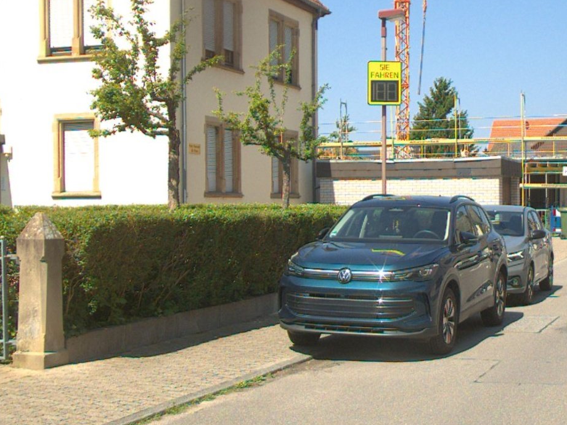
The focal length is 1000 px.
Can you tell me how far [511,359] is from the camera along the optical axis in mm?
10214

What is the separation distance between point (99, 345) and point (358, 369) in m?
2.56

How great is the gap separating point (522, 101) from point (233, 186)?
65.2ft

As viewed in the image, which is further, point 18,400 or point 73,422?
point 18,400

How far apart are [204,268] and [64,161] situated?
16.0 metres

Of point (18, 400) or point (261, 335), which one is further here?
point (261, 335)

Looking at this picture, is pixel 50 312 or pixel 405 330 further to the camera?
pixel 405 330

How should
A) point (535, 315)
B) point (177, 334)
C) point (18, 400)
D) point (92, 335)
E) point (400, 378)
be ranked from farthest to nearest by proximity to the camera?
point (535, 315) > point (177, 334) > point (92, 335) > point (400, 378) > point (18, 400)

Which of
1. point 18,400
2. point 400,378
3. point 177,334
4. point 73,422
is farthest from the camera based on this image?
point 177,334

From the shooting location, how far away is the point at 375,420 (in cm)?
743

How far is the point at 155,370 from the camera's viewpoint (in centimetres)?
956

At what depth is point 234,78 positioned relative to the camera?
28581mm

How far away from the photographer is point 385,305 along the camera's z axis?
32.8ft

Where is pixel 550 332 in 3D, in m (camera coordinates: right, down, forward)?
(3.30, 1.42, 12.09)

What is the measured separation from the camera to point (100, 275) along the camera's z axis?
32.5 ft

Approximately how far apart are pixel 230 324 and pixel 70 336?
329cm

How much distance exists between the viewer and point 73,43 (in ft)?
87.4

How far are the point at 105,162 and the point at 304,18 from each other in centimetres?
1010

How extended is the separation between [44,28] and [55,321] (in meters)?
18.8

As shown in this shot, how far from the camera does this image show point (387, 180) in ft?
104

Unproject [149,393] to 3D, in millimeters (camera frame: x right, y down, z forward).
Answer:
(-1112, 1449, 8510)

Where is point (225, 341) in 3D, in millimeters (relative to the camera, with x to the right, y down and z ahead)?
(-646, 1385, 11324)

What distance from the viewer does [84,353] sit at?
9.78 metres
